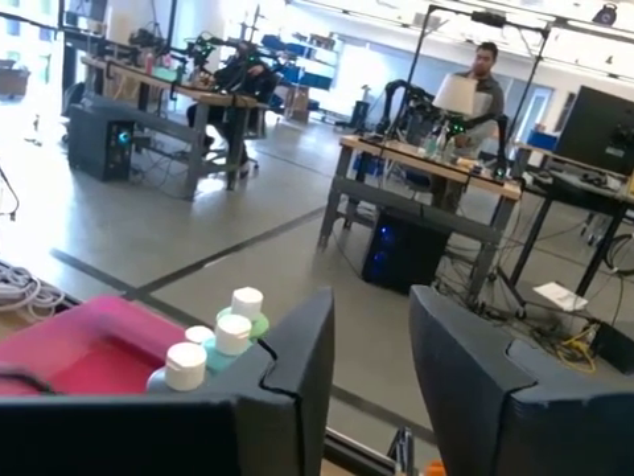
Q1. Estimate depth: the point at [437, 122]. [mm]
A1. approx. 2752 millimetres

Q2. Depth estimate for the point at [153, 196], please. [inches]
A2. approx. 134.9 inches

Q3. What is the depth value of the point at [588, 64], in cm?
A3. approx. 405.7 centimetres

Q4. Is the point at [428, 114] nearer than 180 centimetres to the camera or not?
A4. nope

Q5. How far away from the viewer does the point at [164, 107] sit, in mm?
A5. approx. 3712 millimetres

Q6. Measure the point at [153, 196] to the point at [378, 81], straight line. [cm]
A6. approx. 285.9 centimetres

